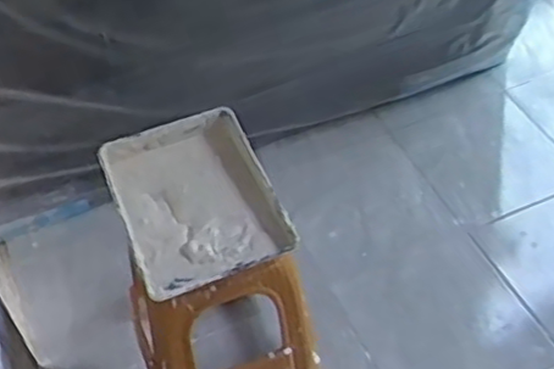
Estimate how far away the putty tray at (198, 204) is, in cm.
144.3
